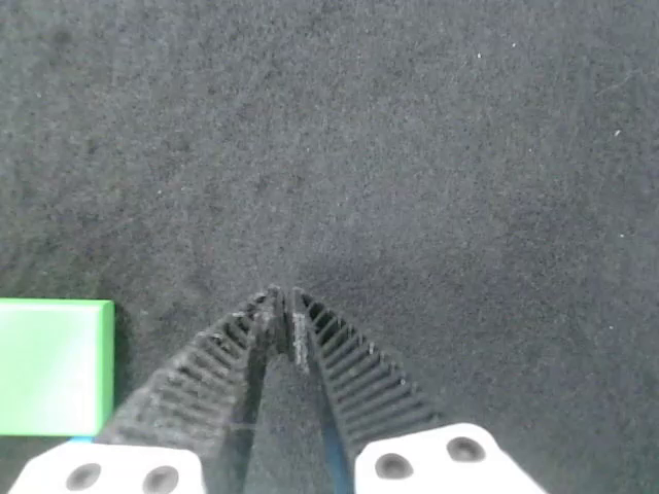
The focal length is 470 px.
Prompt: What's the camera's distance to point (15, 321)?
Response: Maybe 0.120 meters.

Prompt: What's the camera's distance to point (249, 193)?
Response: Maybe 0.134 meters.

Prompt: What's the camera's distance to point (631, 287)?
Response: Maybe 0.140 meters.

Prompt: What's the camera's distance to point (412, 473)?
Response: Maybe 0.071 meters.

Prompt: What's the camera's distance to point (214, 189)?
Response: Maybe 0.134 meters.

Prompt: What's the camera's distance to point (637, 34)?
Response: Maybe 0.138 meters.

